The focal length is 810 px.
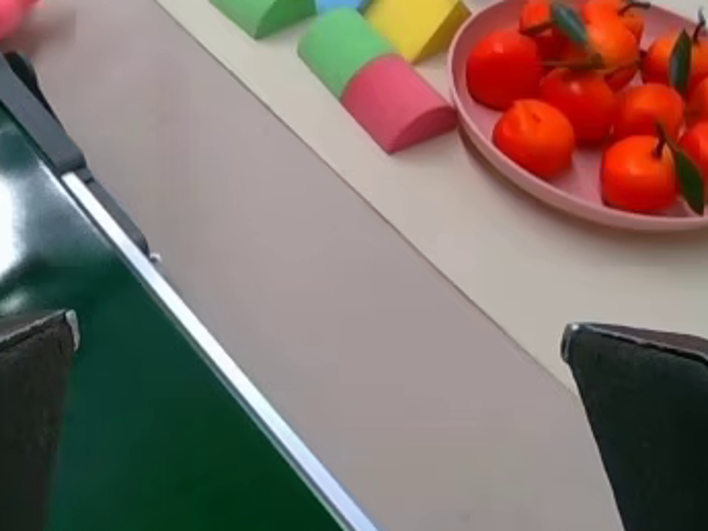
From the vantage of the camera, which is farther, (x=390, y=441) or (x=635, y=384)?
(x=390, y=441)

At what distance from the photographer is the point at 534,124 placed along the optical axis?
0.42 meters

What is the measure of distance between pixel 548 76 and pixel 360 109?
0.10 metres

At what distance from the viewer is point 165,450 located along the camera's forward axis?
0.25m

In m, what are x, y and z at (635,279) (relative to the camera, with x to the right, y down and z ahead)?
(0.135, 0.007, 0.412)

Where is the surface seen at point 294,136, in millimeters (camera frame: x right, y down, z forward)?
(-33, -70, 445)

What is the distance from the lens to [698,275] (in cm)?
41.9

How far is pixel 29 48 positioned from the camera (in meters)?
0.46

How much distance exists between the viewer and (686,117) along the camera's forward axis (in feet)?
1.51

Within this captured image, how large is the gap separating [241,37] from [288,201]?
134mm

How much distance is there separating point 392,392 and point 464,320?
0.178 feet

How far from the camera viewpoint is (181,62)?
0.47 metres

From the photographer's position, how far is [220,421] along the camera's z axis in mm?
255

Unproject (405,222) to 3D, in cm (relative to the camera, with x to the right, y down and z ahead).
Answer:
(2.5, -2.2, 41.6)

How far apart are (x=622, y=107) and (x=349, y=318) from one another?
18.7 centimetres

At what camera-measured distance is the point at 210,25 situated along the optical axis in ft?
1.62

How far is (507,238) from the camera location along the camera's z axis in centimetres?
41.8

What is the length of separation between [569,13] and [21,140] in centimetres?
29.9

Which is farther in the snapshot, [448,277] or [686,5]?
[686,5]

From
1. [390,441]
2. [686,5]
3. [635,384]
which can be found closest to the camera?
[635,384]

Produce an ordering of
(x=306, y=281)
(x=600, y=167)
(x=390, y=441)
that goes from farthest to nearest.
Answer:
(x=600, y=167) > (x=306, y=281) > (x=390, y=441)

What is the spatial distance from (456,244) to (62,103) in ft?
0.73

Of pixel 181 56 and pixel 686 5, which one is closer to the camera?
pixel 181 56
